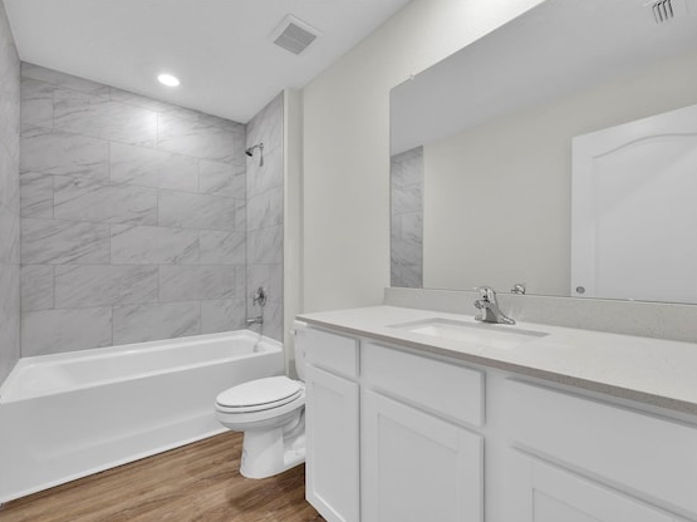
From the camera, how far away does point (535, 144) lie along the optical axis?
4.14ft

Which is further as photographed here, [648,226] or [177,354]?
[177,354]

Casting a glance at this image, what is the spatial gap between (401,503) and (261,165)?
8.89 ft

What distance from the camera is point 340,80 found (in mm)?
2188

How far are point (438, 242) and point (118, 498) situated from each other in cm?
201

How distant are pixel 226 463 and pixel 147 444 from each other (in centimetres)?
54

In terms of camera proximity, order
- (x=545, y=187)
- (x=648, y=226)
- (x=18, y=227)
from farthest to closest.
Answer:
(x=18, y=227) > (x=545, y=187) > (x=648, y=226)

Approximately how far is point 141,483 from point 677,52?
2834 millimetres

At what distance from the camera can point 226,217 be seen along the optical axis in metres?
3.14

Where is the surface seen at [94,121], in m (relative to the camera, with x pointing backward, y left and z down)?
(-2.53, 1.91, -1.06)

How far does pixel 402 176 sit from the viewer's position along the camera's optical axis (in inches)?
68.8

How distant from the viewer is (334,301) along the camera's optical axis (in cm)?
223

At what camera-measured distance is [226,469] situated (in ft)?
6.07

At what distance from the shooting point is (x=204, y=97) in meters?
2.73

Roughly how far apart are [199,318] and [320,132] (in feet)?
6.36

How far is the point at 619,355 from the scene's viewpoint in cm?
79

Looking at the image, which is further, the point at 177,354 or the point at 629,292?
the point at 177,354

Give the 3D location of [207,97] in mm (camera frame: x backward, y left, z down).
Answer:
(-2732, 1151, -1343)

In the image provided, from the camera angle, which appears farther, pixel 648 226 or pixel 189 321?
pixel 189 321

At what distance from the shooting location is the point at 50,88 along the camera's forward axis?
2375 mm

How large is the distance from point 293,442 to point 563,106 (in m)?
2.22

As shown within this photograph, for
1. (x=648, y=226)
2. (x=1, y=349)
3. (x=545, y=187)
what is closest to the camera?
(x=648, y=226)

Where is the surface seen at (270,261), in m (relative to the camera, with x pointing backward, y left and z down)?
(-2.84, 0.67, 0.01)
